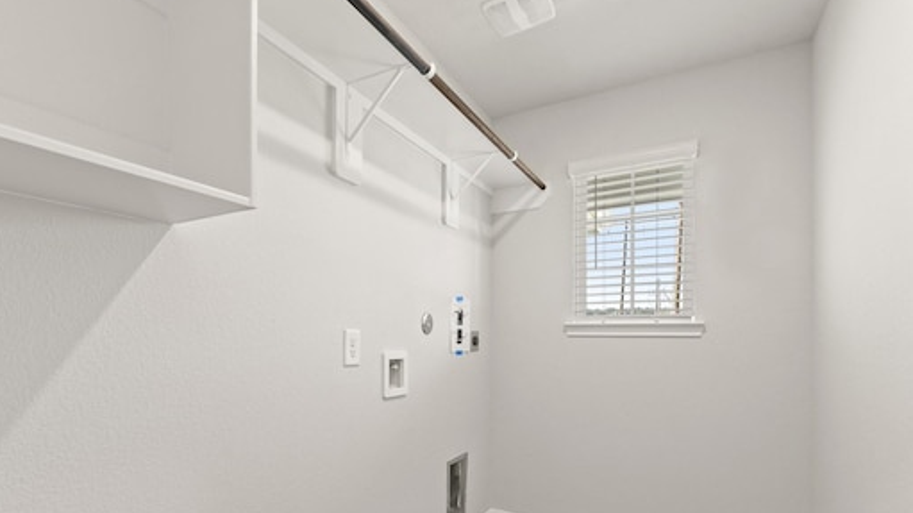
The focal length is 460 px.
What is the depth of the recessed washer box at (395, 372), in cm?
190.4
